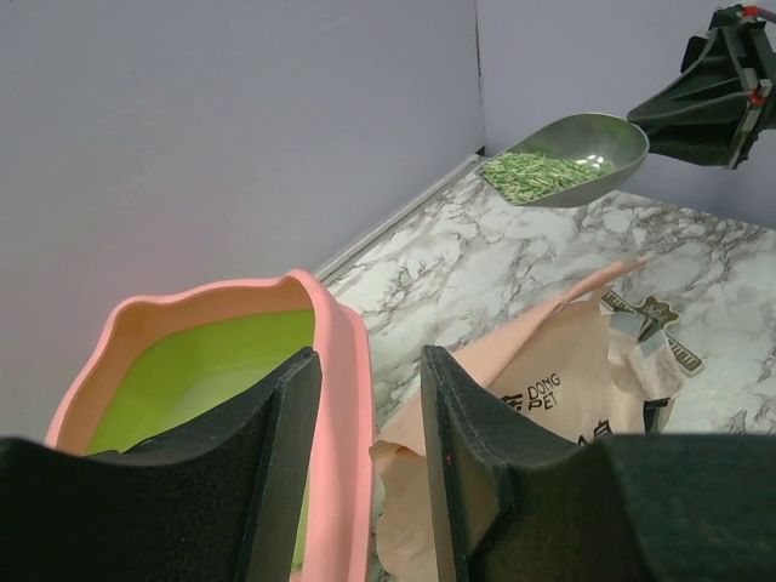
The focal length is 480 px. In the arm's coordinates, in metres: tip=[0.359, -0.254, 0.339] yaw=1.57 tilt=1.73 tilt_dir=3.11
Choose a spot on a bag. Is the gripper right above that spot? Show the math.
Bag: pixel (570, 364)
Going straight down, the gripper lands at: (395, 440)
Error right in the image ≈ 0.087 m
Error up in the image ≈ 0.066 m
Image right, in the arm's axes = (cos(yaw), sin(yaw)) = (cos(1.57), sin(1.57)) = (0.001, 1.000)
Image up, in the arm's axes = (-sin(yaw), cos(yaw)) = (-1.000, 0.001)
Move = error right × image right + error up × image up = 0.087 × (0.001, 1.000) + 0.066 × (-1.000, 0.001) = (-0.066, 0.087) m
Goal = tip + move = (0.359, -0.254) + (-0.066, 0.087) = (0.293, -0.167) m
Distance to move = √((-0.066)² + 0.087²) = 0.109 m
Lined up (within 0.02 m)? 0.109 ≥ 0.02, so no
